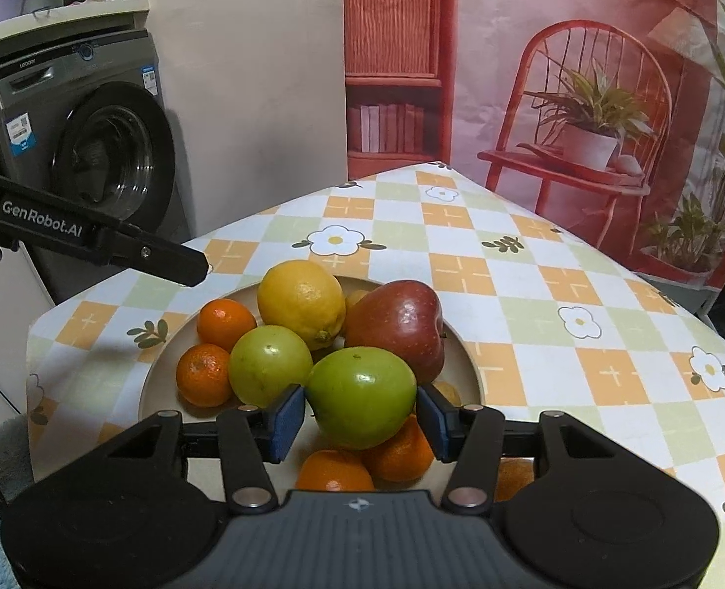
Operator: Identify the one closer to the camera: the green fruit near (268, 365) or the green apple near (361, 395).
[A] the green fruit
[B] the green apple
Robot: B
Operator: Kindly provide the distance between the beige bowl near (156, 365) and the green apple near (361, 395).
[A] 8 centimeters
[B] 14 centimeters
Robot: B
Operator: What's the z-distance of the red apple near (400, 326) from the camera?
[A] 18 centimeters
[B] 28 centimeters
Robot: A
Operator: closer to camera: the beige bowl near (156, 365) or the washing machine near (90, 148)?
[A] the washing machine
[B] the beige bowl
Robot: B
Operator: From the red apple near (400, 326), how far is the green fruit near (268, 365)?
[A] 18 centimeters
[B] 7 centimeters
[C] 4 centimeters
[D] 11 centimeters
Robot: B
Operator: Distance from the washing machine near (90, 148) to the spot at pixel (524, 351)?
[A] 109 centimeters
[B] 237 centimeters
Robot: A
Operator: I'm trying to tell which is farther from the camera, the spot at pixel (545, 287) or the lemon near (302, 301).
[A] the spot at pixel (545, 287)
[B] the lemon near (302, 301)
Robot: A
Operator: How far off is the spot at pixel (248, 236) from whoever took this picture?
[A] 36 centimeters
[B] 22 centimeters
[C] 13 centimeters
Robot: A
